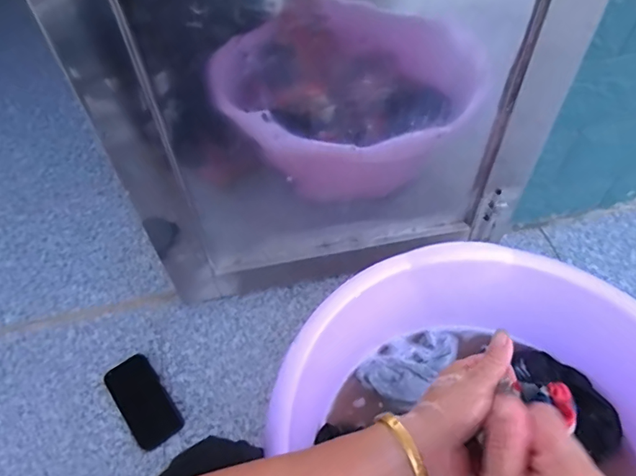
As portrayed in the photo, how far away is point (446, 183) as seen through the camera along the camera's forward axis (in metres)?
0.831

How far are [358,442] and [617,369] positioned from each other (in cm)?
56.0

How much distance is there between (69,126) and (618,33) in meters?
1.105

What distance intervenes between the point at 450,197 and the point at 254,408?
0.482 m

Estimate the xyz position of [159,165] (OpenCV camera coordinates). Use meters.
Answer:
(-0.331, -0.150, 1.017)

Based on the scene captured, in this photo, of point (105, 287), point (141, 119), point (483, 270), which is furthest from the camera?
point (141, 119)

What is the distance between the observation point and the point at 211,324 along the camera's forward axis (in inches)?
34.64

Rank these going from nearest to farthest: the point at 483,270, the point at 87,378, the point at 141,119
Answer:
the point at 483,270, the point at 87,378, the point at 141,119

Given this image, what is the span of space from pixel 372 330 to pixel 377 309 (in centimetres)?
5.0

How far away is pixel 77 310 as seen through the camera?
0.899 metres

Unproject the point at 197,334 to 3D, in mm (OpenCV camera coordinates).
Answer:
(-218, 175, 869)

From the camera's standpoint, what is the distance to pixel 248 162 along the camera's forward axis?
0.687m

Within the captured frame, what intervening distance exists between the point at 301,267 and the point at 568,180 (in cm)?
51.5

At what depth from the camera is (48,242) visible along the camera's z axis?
974mm

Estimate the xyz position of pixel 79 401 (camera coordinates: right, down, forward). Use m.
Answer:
(-0.399, 0.275, 0.800)

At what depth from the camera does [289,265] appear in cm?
87.6

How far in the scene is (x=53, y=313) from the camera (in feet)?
2.913

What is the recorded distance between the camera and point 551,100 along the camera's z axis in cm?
69.1

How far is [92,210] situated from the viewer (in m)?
1.025

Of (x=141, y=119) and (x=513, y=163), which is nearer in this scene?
(x=513, y=163)

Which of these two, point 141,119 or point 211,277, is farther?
point 141,119

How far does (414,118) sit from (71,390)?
70.8 cm
